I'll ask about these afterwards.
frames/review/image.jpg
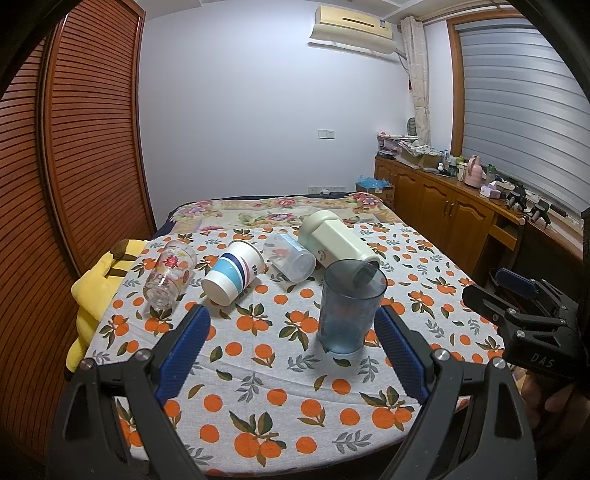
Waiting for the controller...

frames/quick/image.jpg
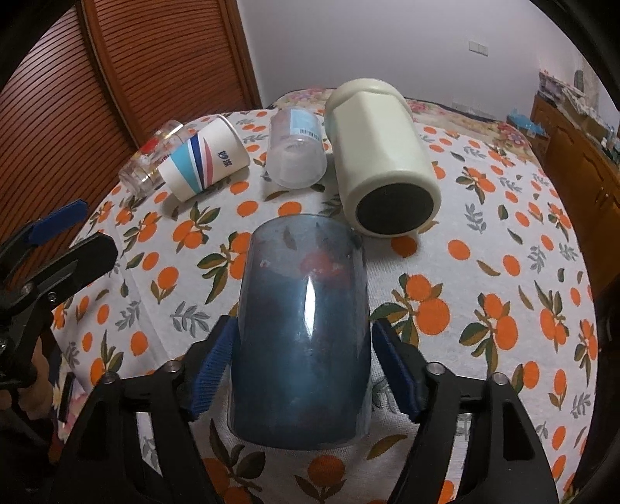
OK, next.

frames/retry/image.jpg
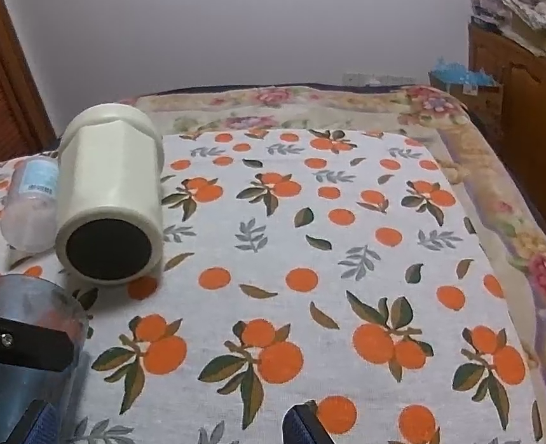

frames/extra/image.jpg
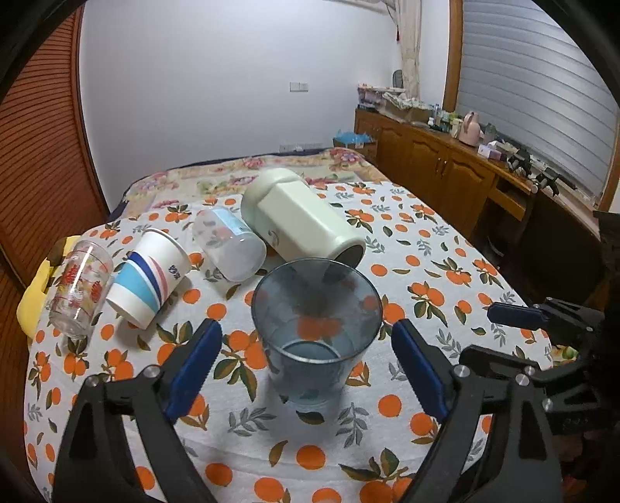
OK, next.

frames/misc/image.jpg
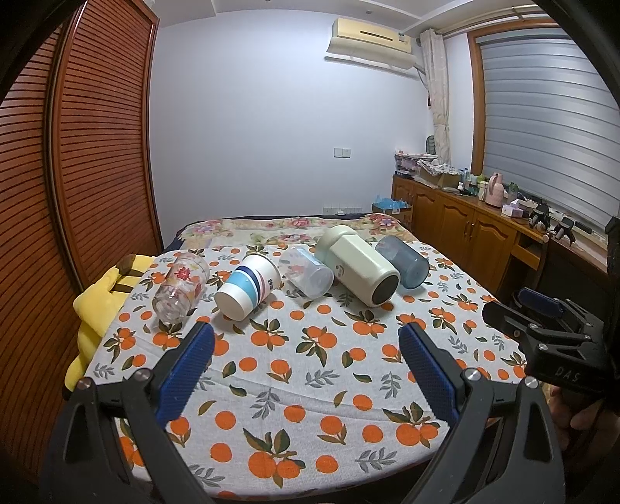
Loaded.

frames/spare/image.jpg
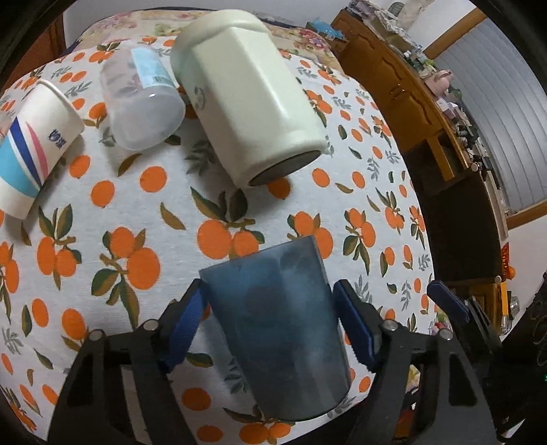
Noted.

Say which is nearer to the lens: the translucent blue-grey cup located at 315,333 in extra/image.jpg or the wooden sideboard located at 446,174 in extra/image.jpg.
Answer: That's the translucent blue-grey cup.
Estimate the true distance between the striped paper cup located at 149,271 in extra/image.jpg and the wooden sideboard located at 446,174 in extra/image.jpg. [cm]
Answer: 159.1 centimetres or so.
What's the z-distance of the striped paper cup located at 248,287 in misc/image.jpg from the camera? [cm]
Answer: That's 30.5 centimetres.
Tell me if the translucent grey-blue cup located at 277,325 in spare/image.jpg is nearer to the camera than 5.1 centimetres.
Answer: nope
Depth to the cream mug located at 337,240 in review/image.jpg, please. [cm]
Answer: About 34.5 centimetres.
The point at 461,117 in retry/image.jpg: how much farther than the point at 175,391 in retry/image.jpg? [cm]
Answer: Estimated 92.5 centimetres.
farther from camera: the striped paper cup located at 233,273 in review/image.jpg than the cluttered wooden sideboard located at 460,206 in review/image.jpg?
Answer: nope
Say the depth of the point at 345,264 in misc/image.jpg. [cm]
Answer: It's roughly 35.5 centimetres from the lens.
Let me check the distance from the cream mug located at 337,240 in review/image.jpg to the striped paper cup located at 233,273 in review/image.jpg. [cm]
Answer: Approximately 16.3 centimetres.
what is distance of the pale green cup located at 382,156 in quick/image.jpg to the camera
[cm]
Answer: 12.8 centimetres, roughly.
